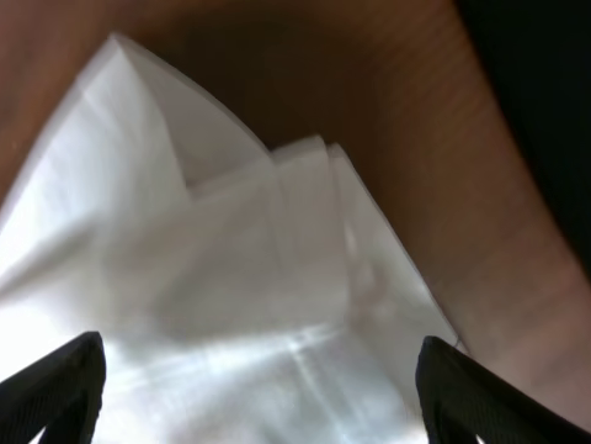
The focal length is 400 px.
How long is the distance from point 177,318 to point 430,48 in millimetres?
123

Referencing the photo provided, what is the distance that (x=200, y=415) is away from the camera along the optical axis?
0.145 meters

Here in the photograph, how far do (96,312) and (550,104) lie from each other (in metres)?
0.166

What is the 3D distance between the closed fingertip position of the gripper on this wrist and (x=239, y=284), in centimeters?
4.6

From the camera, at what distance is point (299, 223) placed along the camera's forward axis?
0.441ft

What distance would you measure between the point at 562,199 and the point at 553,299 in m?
0.031

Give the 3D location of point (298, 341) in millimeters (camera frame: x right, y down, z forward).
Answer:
(1, 41, 139)

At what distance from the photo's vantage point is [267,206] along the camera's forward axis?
135mm

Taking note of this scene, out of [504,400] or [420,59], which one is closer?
[504,400]

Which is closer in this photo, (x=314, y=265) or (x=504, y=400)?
(x=504, y=400)

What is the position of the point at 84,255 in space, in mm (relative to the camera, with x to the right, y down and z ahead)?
(-79, 13, 143)

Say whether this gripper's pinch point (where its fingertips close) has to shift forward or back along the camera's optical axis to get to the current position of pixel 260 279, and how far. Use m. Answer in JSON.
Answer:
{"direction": "forward", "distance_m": 0.042}

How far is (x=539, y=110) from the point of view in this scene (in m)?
0.125

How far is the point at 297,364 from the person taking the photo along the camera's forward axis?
0.459 feet

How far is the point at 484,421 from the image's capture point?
72mm

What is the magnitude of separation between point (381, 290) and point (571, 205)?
0.062 m

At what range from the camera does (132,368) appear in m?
0.145

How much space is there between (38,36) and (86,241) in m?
0.078

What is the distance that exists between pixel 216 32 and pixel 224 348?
0.109 meters

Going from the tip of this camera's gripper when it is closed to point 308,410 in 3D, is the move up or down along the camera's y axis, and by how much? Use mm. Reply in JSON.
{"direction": "down", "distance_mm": 32}

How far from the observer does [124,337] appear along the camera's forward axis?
14.3 cm

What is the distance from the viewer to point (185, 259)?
138 millimetres

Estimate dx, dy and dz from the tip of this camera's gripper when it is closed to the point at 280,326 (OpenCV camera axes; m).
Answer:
(0.003, 0.001, 0.044)

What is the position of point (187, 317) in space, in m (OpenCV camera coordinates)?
(-0.039, 0.034, 0.140)
